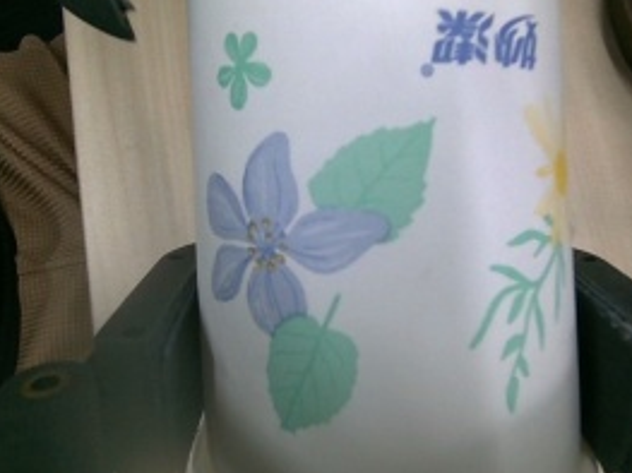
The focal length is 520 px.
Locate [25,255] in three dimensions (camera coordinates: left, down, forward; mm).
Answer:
(137, 9, 248)

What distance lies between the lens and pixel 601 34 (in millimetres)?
165

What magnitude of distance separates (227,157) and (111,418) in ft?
0.109

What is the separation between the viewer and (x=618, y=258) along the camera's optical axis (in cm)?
15.3

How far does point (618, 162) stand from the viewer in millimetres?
158

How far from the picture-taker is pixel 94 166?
176 mm

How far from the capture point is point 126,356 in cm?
6.0

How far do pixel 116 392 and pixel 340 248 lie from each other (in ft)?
0.103

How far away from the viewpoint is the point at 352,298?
0.052m

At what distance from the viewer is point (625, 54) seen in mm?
160

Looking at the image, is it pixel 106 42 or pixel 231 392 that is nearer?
pixel 231 392

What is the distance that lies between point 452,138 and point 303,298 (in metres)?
0.022

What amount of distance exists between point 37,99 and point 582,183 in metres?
0.259

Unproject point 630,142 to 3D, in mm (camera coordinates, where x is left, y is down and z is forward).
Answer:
(-97, -29, 158)

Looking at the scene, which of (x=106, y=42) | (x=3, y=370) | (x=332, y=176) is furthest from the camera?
(x=3, y=370)

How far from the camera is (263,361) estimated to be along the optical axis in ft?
0.186

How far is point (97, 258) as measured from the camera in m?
0.169

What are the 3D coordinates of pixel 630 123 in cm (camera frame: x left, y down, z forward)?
(-9.8, -3.5, 15.9)

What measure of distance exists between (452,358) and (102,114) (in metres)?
0.164

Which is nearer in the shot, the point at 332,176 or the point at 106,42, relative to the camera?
the point at 332,176

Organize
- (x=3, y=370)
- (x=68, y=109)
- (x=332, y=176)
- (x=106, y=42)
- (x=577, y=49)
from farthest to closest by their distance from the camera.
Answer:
(x=68, y=109) → (x=3, y=370) → (x=106, y=42) → (x=577, y=49) → (x=332, y=176)

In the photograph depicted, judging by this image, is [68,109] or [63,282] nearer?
[63,282]
